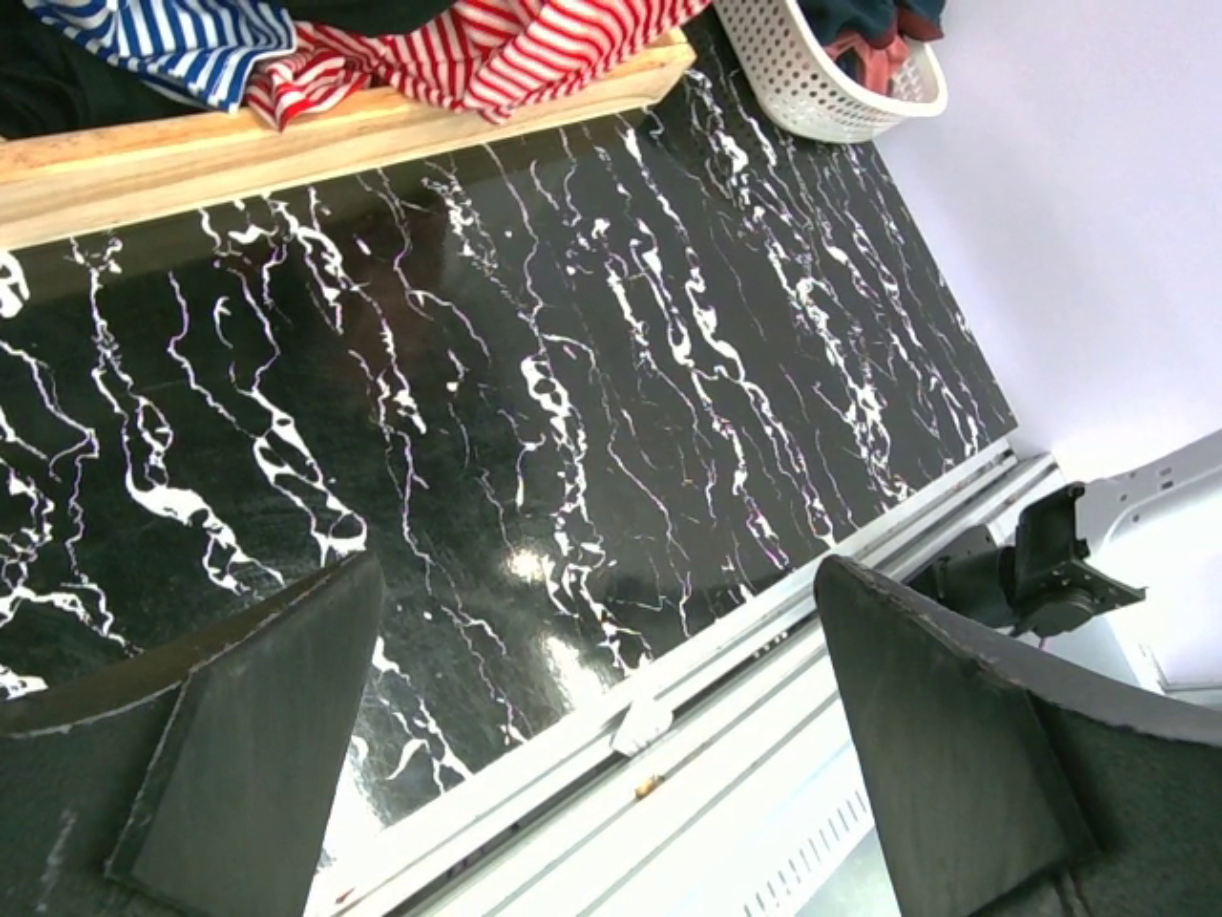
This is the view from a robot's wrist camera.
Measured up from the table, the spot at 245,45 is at 7.2 cm.
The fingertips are 24.9 cm off the table.
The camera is 37.1 cm above the table.
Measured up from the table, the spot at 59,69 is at 3.5 cm.
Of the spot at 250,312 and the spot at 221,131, the spot at 250,312 is lower.
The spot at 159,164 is 3.7 cm above the table.
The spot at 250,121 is 5.2 cm above the table.
